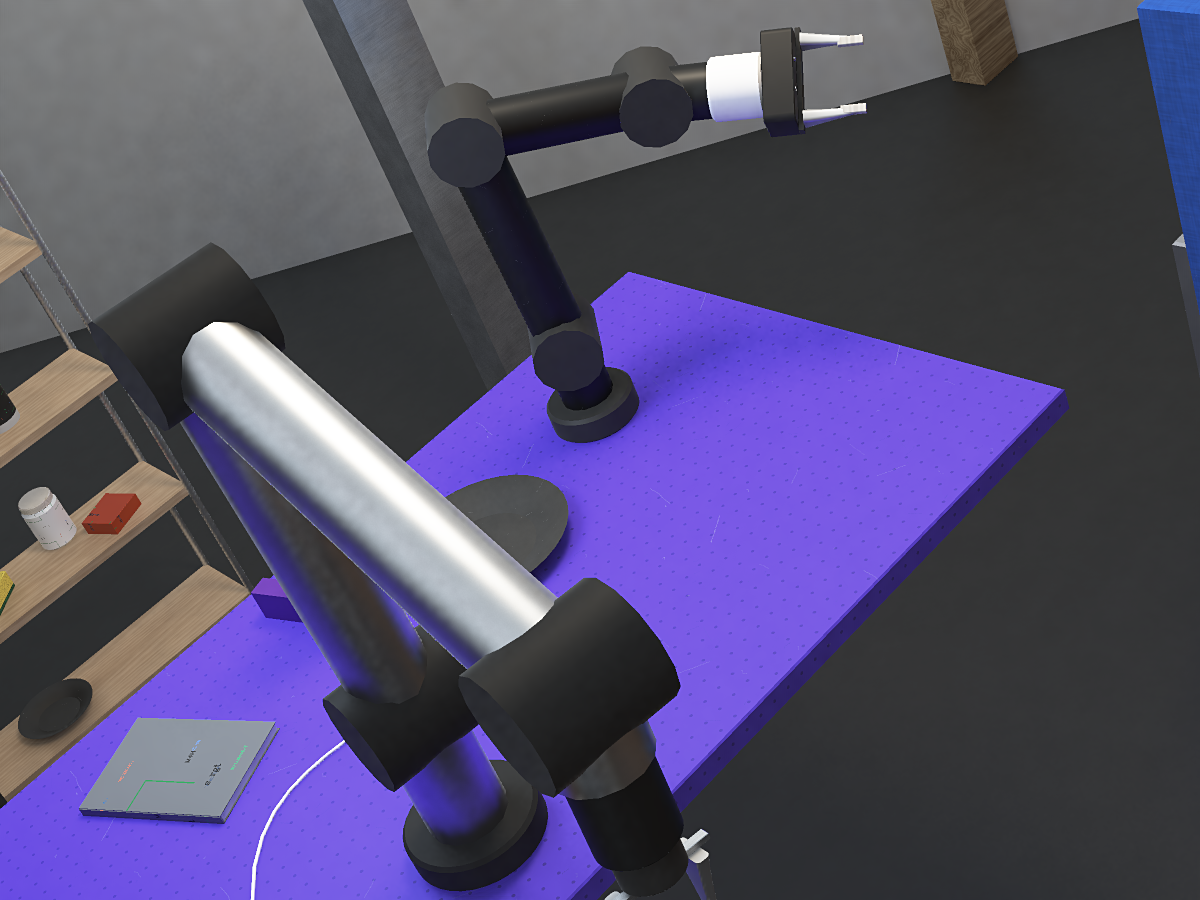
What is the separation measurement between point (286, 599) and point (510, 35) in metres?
2.497

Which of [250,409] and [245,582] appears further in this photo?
[245,582]

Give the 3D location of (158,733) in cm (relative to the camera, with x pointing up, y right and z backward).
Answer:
(-31.4, -49.0, -219.8)

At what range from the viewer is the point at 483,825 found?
6.105 feet

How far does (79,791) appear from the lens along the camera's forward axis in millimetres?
2186

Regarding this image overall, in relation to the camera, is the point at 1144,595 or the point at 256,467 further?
the point at 1144,595

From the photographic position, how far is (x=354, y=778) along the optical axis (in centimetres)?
204.6

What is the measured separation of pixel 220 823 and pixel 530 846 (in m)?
0.383

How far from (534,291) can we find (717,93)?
304 millimetres

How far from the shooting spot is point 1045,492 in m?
3.313

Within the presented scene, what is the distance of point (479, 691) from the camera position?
4.445 feet

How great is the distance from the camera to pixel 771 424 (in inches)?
89.42

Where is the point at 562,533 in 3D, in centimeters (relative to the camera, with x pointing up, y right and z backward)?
(-9.3, -4.2, -220.8)

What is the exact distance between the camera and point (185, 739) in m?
2.174

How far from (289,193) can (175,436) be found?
2.293ft

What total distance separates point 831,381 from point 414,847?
29.83 inches

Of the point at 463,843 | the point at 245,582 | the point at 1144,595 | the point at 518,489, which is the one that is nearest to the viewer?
the point at 463,843

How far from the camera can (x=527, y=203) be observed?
222.6 cm

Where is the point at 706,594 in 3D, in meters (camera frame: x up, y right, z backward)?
(-0.152, 0.112, -2.080)

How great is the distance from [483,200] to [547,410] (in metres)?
0.312

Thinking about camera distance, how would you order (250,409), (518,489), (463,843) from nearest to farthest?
(250,409)
(463,843)
(518,489)

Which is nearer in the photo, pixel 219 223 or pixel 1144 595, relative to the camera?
pixel 1144 595

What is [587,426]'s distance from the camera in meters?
2.347
